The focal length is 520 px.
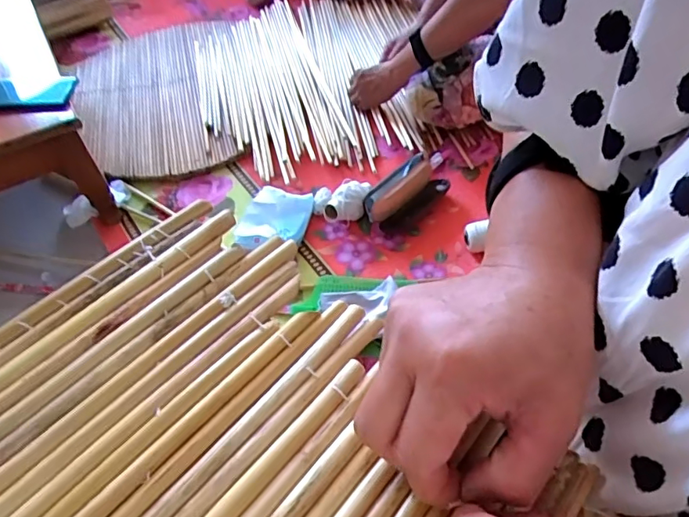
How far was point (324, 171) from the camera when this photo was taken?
995mm

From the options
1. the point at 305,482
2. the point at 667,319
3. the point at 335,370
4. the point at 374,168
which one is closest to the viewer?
the point at 667,319

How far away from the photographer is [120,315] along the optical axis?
26.2cm

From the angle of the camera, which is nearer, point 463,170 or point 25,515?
point 25,515

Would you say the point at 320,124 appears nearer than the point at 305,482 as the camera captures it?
No

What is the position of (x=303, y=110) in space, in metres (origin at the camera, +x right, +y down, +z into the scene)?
(-0.080, -0.289, 1.026)

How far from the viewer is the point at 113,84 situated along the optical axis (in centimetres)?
117.5

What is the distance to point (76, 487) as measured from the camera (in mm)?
216

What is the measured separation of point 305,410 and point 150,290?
10.3 centimetres

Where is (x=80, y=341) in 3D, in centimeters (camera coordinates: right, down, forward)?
(-12.6, 4.0, 25.1)

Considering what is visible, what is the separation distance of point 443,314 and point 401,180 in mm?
712

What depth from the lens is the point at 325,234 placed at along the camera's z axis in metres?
0.919

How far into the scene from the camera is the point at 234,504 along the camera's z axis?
0.726 ft

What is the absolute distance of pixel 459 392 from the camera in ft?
0.649

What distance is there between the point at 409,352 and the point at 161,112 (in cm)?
106.1

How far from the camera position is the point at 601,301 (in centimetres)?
22.9

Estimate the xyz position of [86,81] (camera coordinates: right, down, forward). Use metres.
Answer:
(-0.573, -0.394, 1.164)

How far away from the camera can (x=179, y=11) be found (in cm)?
149.0

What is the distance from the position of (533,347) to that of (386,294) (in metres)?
0.593

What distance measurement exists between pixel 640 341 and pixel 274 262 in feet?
0.600

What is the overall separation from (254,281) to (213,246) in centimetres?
3.4

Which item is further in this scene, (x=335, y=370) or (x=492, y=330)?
(x=335, y=370)

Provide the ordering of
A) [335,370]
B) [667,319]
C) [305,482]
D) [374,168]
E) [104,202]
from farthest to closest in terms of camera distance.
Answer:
[374,168], [104,202], [335,370], [305,482], [667,319]
